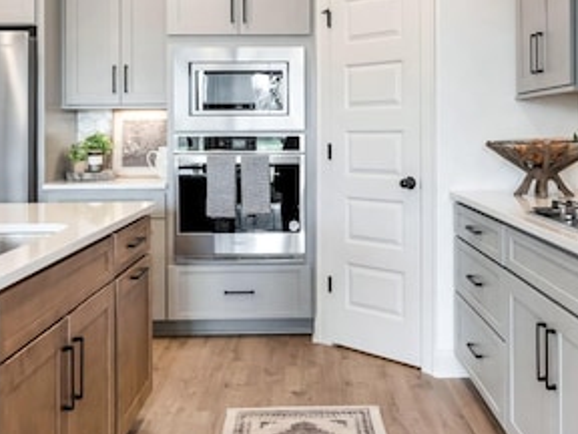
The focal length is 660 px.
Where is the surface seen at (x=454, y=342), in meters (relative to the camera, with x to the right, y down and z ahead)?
(0.80, 0.59, 3.26)

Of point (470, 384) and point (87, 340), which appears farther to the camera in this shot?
point (470, 384)

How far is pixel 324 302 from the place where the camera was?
12.3 ft

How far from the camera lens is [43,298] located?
1615 mm

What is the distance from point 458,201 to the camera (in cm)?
307

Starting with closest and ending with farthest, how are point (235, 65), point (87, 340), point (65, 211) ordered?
1. point (87, 340)
2. point (65, 211)
3. point (235, 65)

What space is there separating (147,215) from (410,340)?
58.3 inches

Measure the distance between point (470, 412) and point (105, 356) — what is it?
1549 mm

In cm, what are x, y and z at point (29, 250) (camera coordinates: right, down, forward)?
(-64, 8, 164)

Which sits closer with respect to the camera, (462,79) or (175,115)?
(462,79)

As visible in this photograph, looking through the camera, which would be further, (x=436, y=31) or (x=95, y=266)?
(x=436, y=31)

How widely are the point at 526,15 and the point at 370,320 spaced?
67.1 inches

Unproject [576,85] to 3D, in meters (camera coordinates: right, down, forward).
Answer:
(1.13, -0.52, 2.57)

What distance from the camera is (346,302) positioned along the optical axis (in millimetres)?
3637

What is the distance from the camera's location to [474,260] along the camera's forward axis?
283 cm

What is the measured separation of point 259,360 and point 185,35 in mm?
1908

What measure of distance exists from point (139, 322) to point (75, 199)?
165cm

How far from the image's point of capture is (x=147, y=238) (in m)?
2.74

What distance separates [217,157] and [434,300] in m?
1.46

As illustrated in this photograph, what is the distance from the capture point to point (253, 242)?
3923 mm

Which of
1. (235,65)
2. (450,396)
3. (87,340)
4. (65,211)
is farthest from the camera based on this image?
(235,65)

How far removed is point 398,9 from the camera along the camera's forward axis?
128 inches

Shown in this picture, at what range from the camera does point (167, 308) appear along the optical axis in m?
3.96
